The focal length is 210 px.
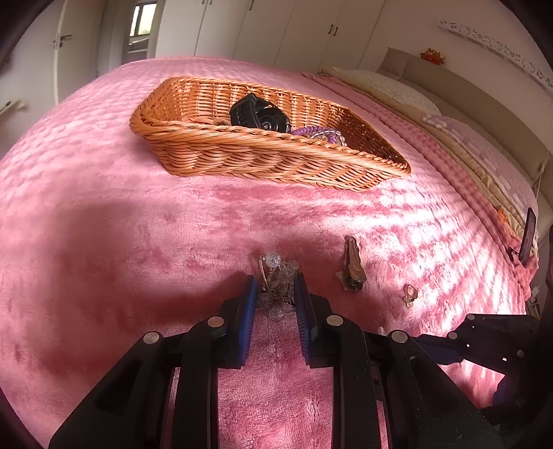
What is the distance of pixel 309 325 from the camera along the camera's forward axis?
7.8 centimetres

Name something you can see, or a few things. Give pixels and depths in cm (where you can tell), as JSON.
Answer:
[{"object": "wicker basket", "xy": [262, 155], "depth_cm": 16.5}, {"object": "stand", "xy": [528, 238]}]

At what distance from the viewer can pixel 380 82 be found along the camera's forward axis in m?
0.950

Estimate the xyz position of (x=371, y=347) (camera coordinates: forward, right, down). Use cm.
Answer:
(6.6, 3.6, 4.5)

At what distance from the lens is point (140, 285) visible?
0.101 m

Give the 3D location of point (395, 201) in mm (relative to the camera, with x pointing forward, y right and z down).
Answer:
(260, 166, -37)

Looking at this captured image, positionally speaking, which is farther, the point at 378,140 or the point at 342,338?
the point at 378,140

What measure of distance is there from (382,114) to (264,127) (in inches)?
33.90

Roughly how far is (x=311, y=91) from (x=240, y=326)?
839 mm

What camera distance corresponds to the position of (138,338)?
0.270ft

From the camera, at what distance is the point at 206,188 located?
17.0 centimetres

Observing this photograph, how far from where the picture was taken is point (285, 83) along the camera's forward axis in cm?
64.9

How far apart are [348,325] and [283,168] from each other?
150 mm

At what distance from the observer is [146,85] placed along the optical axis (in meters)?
0.346

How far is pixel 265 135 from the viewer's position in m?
0.141

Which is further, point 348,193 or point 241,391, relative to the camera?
point 348,193

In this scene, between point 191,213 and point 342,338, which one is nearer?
point 342,338

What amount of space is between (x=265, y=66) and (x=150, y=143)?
1229 millimetres
